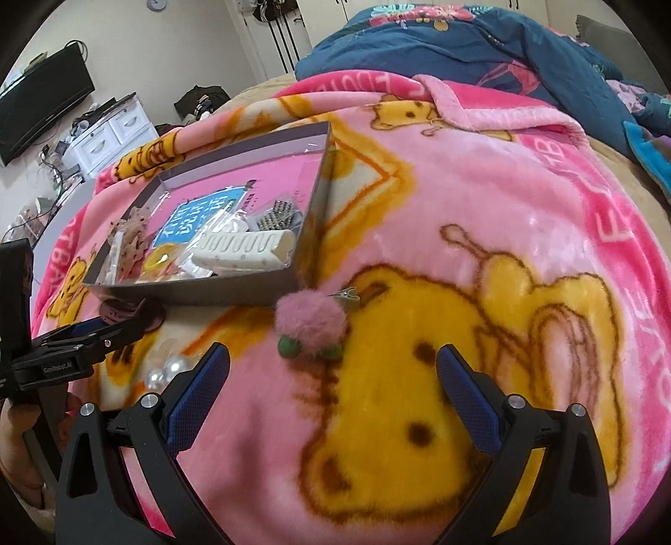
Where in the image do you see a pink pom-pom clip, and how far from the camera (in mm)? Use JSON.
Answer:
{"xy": [310, 319], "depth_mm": 128}

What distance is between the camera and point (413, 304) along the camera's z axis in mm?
145

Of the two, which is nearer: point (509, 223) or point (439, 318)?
point (439, 318)

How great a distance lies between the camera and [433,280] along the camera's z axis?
0.495ft

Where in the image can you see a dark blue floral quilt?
(482,46)

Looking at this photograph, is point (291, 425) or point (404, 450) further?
point (291, 425)

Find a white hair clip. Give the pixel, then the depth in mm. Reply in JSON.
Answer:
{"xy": [243, 252], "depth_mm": 157}

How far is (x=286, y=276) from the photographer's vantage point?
145 millimetres

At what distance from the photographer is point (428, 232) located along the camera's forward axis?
0.571ft

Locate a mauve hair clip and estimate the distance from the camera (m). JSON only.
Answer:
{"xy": [126, 312], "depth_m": 0.194}

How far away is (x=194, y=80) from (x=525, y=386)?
2.826 m

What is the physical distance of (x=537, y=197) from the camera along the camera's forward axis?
164mm

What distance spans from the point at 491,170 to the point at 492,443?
0.746 ft

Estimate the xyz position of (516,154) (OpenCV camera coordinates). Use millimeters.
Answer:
(197, -130, 203)

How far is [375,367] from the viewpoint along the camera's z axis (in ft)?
0.424

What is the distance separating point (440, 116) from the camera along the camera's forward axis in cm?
29.2

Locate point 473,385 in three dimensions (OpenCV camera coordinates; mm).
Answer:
(51, 39, 77)

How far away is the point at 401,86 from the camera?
0.321 m

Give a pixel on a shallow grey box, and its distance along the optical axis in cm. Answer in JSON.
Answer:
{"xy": [218, 291], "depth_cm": 16.3}

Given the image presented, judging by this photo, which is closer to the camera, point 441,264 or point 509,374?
point 509,374

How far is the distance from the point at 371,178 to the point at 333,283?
0.121 meters

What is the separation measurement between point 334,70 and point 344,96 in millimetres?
129
